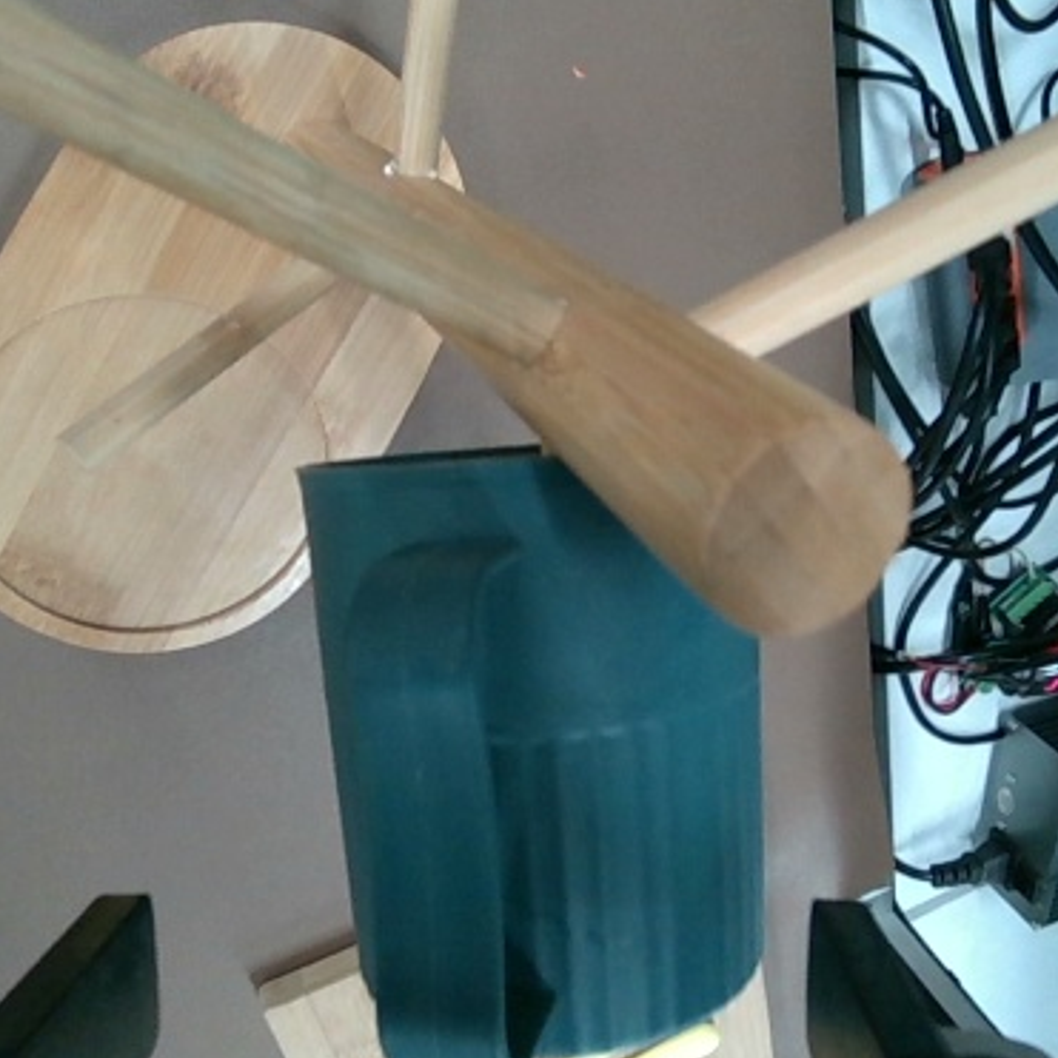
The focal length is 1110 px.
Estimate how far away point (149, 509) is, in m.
0.372
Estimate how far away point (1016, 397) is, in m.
0.482
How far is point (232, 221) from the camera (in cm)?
11.4
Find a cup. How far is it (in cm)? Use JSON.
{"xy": [537, 702], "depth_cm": 16.2}
